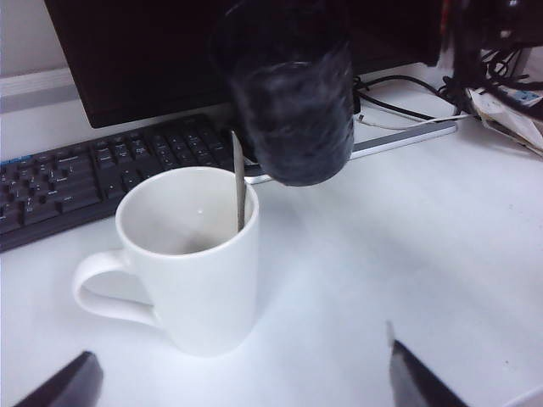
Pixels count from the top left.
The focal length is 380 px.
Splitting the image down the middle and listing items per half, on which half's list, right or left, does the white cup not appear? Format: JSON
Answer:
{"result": "right"}
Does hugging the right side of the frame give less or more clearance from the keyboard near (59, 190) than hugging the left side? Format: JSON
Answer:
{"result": "more"}
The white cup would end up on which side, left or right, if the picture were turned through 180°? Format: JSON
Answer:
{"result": "right"}
